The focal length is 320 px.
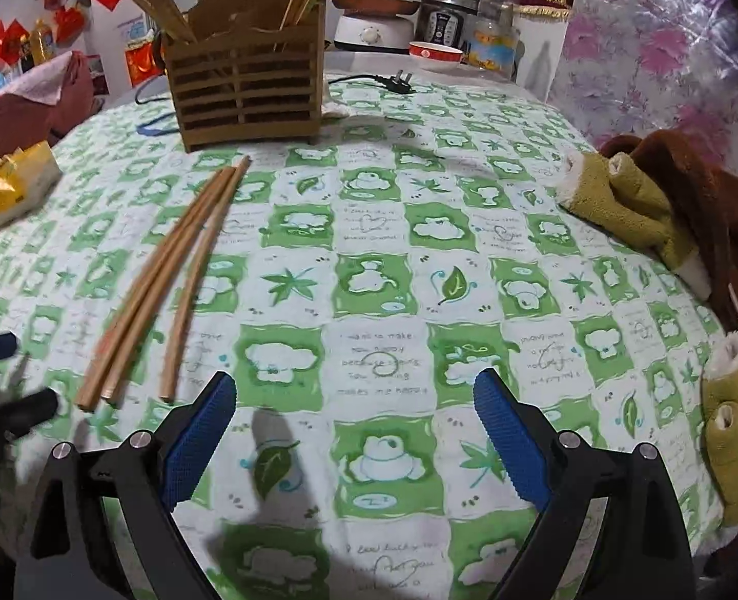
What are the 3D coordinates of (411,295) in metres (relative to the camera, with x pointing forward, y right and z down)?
(0.167, 0.023, -0.003)

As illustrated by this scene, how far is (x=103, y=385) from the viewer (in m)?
0.12

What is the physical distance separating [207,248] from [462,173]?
20.9cm

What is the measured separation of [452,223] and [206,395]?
0.585 feet

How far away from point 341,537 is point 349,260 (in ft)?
0.46

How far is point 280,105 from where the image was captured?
0.24 m

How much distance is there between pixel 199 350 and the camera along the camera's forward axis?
13.9cm

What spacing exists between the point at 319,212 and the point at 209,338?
4.33 inches

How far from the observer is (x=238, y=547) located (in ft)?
0.29

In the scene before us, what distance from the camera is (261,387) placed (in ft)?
0.43

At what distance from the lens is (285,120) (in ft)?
0.81

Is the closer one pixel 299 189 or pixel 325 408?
pixel 325 408

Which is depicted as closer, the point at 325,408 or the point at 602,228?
the point at 325,408

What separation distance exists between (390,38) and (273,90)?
0.64 meters

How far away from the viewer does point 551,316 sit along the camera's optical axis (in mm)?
164

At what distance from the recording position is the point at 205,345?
0.14 metres

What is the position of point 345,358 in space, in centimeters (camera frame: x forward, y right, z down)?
(14.3, -1.1, 2.7)

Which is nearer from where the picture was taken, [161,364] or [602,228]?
[161,364]

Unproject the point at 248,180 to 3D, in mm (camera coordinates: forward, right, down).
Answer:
(225, -95, -95)

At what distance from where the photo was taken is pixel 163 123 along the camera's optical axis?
0.30 meters

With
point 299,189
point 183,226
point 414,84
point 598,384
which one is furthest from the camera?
point 414,84

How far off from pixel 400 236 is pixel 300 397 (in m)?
0.11

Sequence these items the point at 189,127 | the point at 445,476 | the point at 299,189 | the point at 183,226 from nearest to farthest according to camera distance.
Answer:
the point at 445,476, the point at 183,226, the point at 299,189, the point at 189,127
